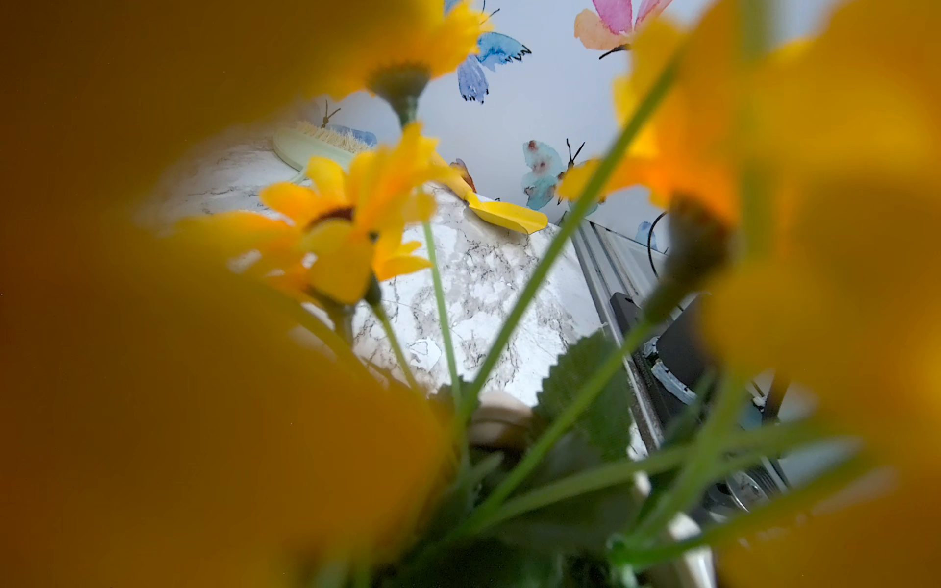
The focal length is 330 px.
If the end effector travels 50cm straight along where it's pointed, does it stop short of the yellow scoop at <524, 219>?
No
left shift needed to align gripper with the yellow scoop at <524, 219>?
No
